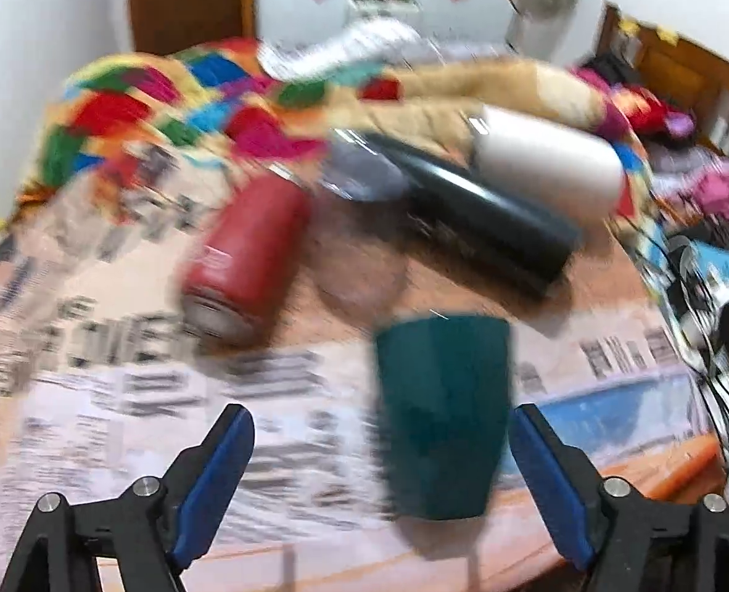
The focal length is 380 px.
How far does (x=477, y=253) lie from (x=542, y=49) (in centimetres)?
213.1

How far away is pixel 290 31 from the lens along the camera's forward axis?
1.65 m

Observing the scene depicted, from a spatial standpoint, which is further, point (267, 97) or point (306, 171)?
point (267, 97)

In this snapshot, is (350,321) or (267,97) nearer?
(350,321)

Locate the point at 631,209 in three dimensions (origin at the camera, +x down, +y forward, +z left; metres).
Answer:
(-0.161, 0.550, -0.479)

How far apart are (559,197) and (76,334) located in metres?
0.41

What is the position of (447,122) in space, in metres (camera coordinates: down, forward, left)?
(-0.296, 0.586, -0.137)

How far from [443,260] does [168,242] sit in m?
0.23

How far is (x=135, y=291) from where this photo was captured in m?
0.27

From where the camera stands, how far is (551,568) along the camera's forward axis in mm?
151

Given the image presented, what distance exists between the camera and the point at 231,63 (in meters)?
0.80

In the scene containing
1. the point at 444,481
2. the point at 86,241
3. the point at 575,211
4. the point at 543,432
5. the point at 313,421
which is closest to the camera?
the point at 543,432

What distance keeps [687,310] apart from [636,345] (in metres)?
0.36

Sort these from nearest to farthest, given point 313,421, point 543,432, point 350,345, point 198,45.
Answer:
point 543,432
point 313,421
point 350,345
point 198,45

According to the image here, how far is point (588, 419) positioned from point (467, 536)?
109 millimetres

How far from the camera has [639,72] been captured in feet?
3.22

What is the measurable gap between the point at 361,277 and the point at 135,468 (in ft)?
0.62

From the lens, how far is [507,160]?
272mm

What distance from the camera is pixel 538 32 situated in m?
1.61

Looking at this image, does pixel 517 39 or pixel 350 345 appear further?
pixel 517 39

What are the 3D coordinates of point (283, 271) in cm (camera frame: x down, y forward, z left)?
(-1.6, 24.3, 5.3)

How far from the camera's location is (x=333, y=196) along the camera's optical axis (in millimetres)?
208

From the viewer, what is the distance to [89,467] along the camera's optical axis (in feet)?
0.58
